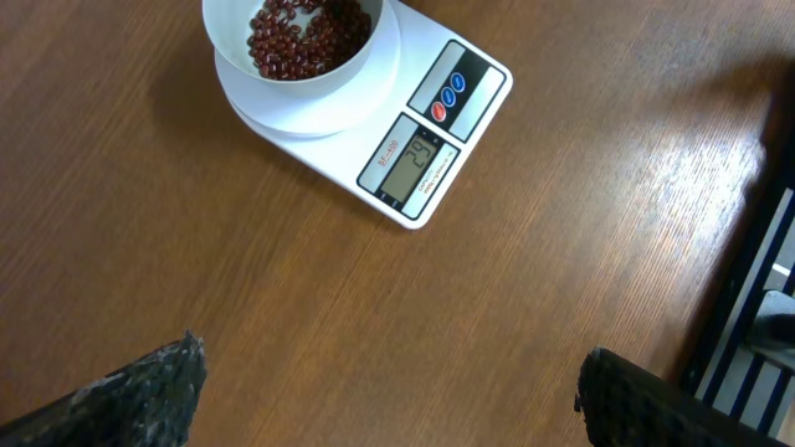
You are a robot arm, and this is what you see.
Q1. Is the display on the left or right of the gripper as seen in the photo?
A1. right

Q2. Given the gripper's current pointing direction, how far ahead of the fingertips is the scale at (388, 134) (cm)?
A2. ~24.1 centimeters

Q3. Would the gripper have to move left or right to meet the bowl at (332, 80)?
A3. left

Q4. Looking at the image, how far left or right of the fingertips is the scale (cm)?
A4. 0.8 centimeters to the left

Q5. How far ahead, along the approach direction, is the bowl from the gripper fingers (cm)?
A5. ~21.7 centimeters

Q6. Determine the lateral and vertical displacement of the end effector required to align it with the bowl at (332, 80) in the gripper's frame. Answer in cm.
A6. 4.4 centimeters to the left, then 4.0 centimeters up

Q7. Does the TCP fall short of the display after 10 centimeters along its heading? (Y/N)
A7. Y

